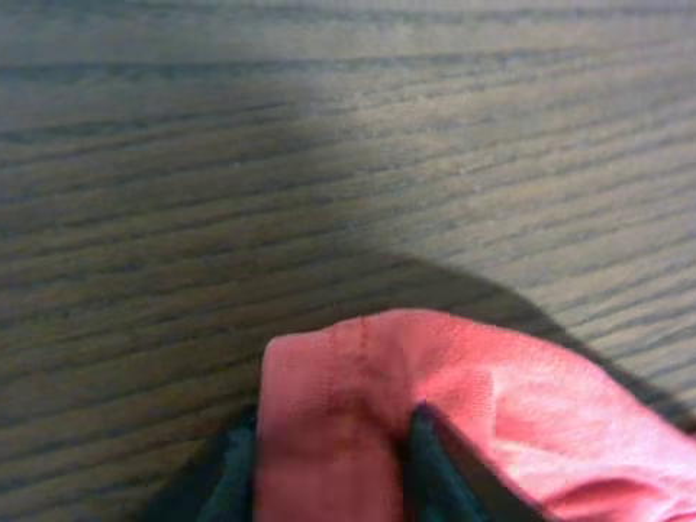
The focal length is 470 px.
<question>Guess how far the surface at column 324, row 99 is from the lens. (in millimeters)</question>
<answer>109mm.</answer>
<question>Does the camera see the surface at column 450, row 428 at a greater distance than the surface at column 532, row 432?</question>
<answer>No.</answer>
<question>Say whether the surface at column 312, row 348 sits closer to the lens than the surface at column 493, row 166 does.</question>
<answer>Yes.</answer>
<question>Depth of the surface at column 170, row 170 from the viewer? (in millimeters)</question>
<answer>99mm.</answer>
